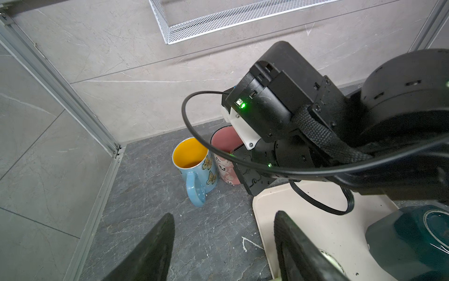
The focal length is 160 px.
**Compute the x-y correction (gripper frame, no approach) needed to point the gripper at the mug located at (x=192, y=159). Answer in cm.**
left 7.8 cm and down 14.8 cm

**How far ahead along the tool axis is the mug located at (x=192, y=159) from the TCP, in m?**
0.271 m

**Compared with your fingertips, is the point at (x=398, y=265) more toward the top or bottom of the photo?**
bottom

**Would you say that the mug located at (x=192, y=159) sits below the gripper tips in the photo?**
no

